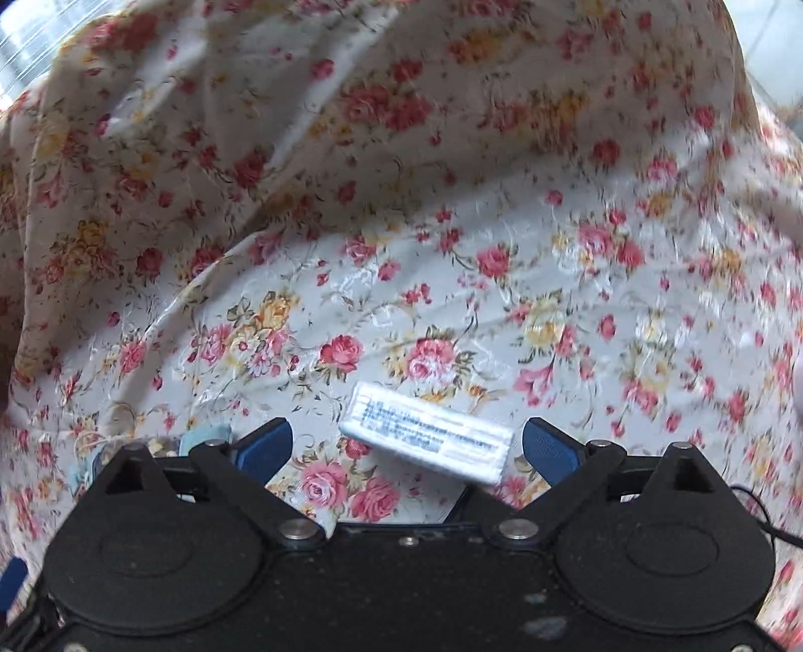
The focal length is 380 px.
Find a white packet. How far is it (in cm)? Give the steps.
Position in the image: (425, 434)
Edge pixels: (344, 407), (506, 459)
Size in pixels = sqrt((506 - 344)**2 + (459 - 407)**2) = 170 px
Physical size ~ 7.2 cm
Distance from the camera = focal length * physical size / size in pixels = 380 * 7.2 / 170 = 16.1 cm
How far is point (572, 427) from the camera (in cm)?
19.9
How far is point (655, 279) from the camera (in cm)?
22.5
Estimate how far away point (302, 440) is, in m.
0.201
